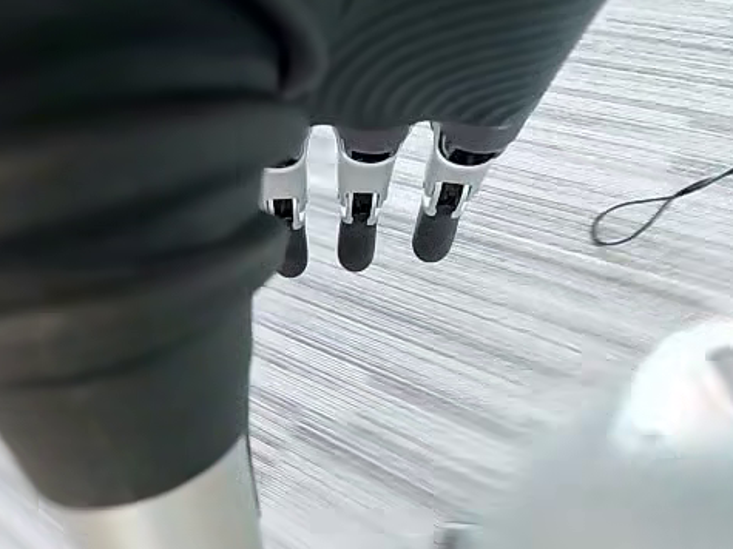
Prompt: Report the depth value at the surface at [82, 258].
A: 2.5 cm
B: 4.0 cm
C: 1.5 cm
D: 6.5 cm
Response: B

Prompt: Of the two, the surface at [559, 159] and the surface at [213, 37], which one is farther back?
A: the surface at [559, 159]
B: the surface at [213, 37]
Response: A

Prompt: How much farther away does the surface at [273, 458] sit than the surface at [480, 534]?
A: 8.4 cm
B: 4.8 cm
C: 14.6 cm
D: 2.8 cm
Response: A

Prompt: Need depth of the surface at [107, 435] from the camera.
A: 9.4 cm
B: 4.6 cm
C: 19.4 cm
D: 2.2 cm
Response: B

